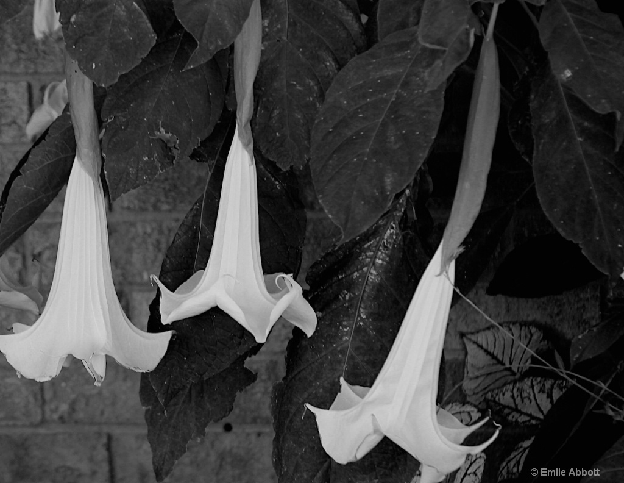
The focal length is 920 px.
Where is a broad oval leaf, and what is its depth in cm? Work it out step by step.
Position in the image: (212, 333)
Endpoints: (158, 478), (267, 163)
Size in the image = sqrt((267 - 158)^2 + (478 - 163)^2) = 333 px
Physical size ≈ 28.0 cm
Distance from the camera = focal length * physical size / size in the image = 920 * 28.0 / 333 = 77.4 cm
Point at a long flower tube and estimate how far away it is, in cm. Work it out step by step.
Position in the image: (405, 391)
Endpoints: (356, 459), (440, 244)
Size in the image = sqrt((440 - 356)^2 + (459 - 244)^2) = 231 px
Physical size ≈ 16.5 cm
Distance from the camera = focal length * physical size / size in the image = 920 * 16.5 / 231 = 65.7 cm
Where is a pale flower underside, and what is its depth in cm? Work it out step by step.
Position in the image: (238, 263)
Endpoints: (236, 128), (257, 340)
Size in the image = sqrt((257 - 236)^2 + (340 - 128)^2) = 213 px
Physical size ≈ 16.0 cm
Distance from the camera = focal length * physical size / size in the image = 920 * 16.0 / 213 = 69.1 cm
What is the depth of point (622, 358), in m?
0.883
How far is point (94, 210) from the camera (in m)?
0.708
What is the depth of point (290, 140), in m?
0.681
